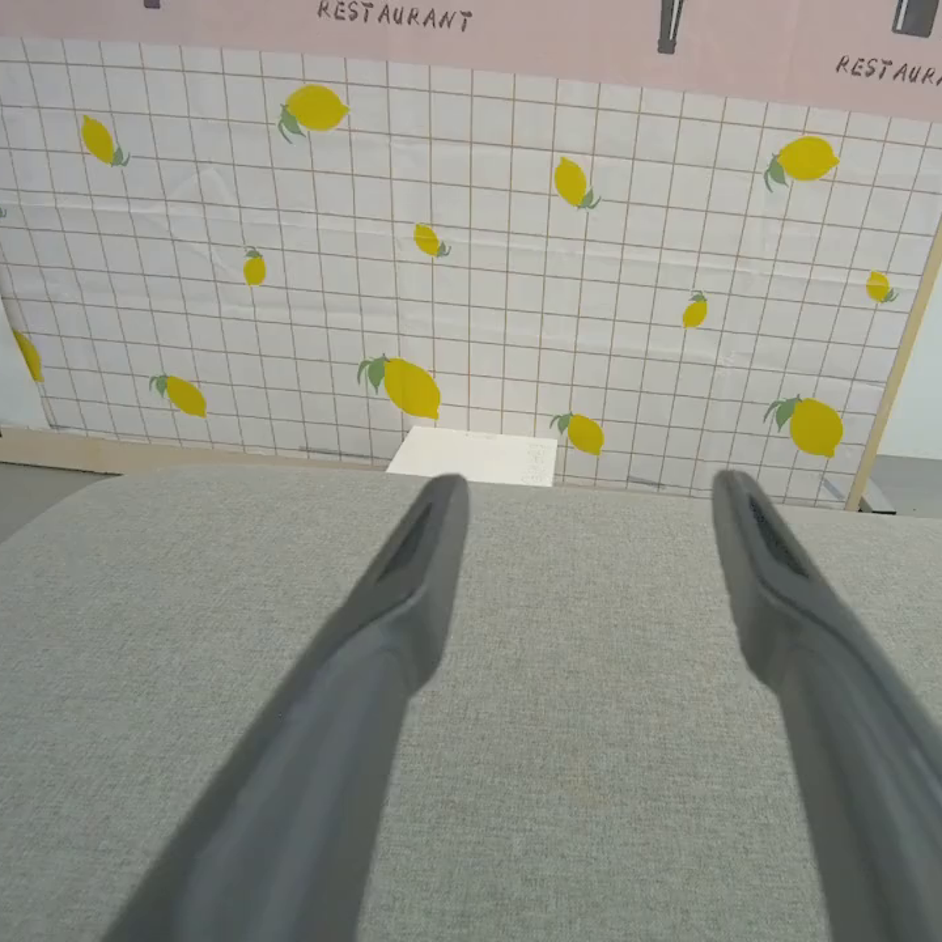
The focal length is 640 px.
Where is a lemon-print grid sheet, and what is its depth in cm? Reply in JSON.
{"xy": [523, 296], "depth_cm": 86.0}
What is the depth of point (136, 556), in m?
0.360
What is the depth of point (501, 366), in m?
0.908
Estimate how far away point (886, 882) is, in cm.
6.1
